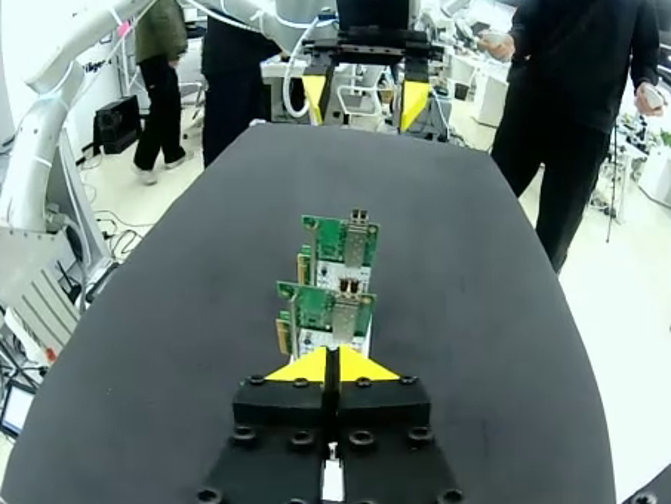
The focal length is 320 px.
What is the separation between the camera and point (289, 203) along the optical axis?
0.533m

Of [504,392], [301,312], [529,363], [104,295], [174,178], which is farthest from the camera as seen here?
[174,178]

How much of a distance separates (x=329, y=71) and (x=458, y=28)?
2.499 meters

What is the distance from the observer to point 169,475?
0.673 ft

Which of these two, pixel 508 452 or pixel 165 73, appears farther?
pixel 165 73

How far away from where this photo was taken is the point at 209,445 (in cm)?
23.7

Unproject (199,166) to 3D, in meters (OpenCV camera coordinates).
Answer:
(-1.095, -0.670, 2.279)

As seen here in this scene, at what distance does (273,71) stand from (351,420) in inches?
93.37

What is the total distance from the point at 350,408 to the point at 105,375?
0.350m

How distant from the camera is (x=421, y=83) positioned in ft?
0.710

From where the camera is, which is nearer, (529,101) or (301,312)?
(301,312)

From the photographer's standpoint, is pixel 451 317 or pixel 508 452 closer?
pixel 508 452

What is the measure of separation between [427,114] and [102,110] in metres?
3.143

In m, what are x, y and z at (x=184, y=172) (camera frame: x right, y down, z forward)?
(-1.193, -0.610, 2.209)

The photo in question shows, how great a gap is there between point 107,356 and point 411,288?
1.299 feet

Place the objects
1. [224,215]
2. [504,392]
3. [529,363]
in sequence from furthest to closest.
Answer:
1. [224,215]
2. [529,363]
3. [504,392]

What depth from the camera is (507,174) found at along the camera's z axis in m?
1.001

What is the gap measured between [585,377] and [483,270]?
221 millimetres

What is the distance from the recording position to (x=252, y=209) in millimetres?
517

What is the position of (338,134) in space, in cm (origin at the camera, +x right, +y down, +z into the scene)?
(0.7, -31.2, 79.1)

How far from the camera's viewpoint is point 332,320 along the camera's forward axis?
0.209 m

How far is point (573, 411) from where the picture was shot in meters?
0.246

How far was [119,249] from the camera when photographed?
1531mm
